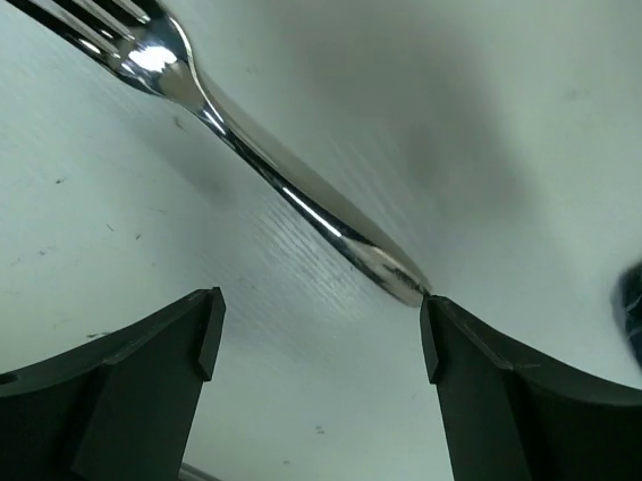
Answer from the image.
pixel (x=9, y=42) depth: 134 mm
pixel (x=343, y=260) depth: 185 mm
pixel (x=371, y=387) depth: 234 mm
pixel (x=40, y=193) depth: 162 mm
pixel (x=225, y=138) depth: 152 mm
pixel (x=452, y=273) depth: 192 mm
